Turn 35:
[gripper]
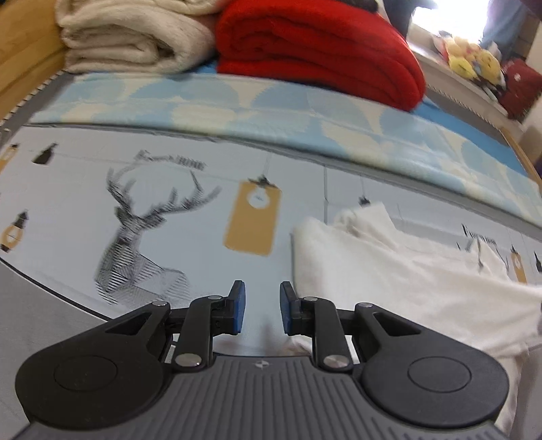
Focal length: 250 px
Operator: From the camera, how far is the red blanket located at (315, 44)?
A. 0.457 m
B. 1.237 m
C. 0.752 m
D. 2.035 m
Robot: A
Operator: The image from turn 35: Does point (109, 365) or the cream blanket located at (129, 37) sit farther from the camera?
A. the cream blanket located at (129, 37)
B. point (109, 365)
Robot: A
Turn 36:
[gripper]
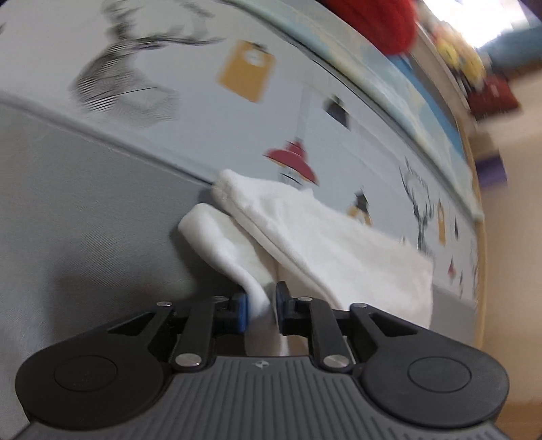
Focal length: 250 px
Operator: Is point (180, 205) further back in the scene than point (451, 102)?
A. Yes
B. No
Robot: B
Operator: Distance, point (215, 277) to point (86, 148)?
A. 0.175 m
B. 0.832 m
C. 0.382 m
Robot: A
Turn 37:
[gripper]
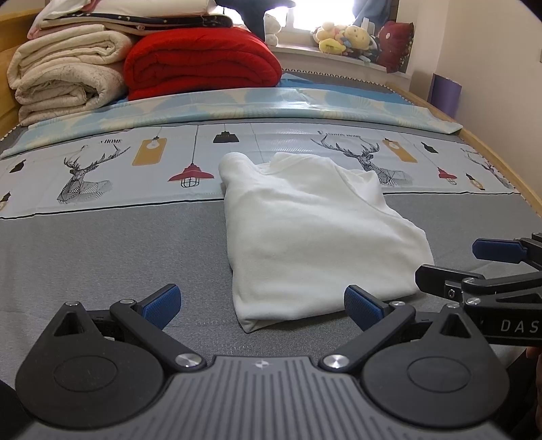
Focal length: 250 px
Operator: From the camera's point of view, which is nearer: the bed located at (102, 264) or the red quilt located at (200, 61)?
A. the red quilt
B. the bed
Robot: B
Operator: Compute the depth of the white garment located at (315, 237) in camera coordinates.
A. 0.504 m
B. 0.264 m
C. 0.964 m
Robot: B
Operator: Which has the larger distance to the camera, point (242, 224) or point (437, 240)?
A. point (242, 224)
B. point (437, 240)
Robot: B
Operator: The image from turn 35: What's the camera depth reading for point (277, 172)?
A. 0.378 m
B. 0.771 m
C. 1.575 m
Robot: A
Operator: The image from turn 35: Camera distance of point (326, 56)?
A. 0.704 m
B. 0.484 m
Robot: B
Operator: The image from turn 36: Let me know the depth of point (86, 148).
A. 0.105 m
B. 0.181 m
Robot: B
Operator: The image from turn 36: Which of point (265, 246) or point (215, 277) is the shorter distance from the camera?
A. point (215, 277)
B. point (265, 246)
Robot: B
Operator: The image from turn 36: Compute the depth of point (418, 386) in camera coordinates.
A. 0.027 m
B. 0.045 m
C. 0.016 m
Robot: B
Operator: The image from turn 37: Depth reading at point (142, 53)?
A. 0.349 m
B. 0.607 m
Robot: B
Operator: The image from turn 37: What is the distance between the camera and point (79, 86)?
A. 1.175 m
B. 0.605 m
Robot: B
